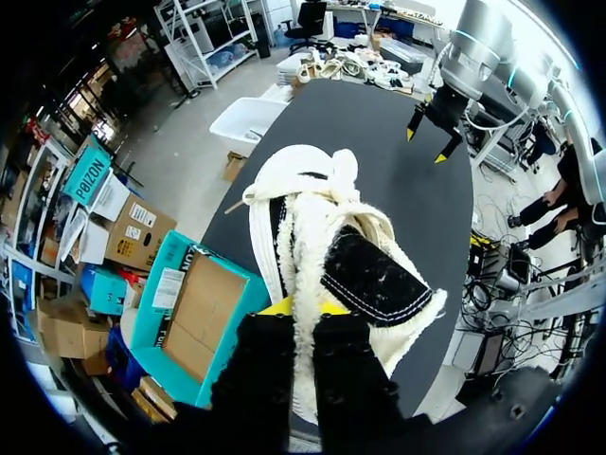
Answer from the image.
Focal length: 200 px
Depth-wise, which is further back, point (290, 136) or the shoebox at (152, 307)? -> point (290, 136)
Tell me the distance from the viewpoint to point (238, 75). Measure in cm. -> 234.0 cm
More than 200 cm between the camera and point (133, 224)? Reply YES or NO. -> NO
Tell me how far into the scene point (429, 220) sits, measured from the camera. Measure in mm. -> 438 mm
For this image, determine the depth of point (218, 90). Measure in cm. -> 223.1 cm
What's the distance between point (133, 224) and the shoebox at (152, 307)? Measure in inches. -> 42.9 in
